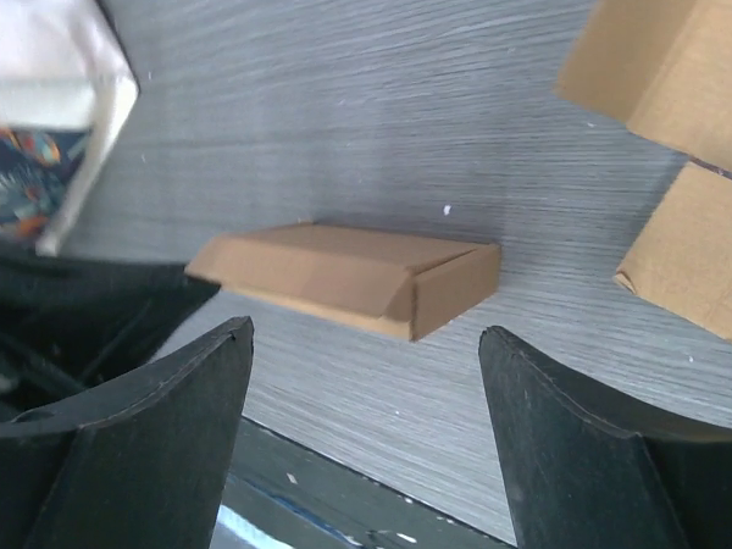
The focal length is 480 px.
nearest pick (the surface at (359, 83), the surface at (22, 251)): surface at (22, 251)
the surface at (165, 48) z-depth (centimeters): 39
sensor-to-surface at (114, 439) distance (centimeters): 7
the surface at (425, 272) depth estimate (centimeters): 19
